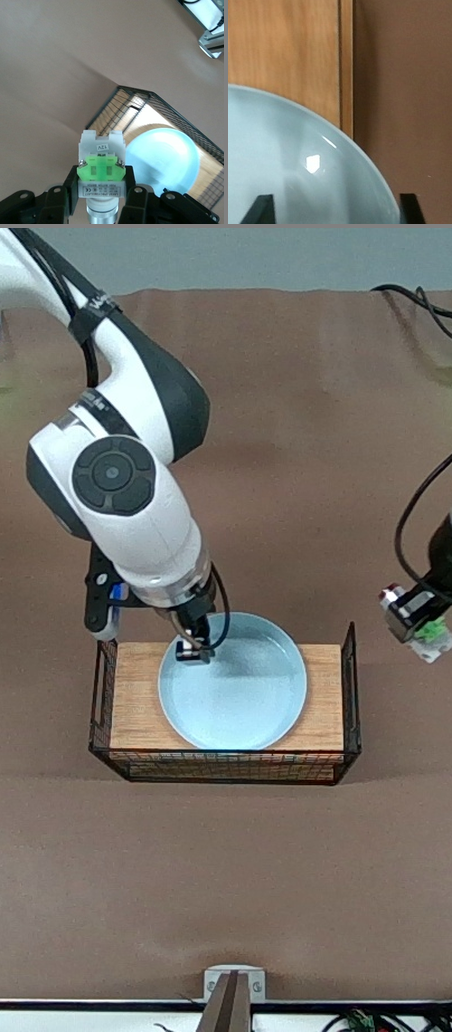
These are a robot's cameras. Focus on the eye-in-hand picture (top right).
Question: What depth does the camera see the surface at column 319, row 27 at?
Answer: 0.162 m.

Question: What depth does the camera see the surface at column 290, row 4 at?
Answer: 0.159 m.

Question: What depth does the camera see the surface at column 379, row 188 at?
Answer: 0.175 m.

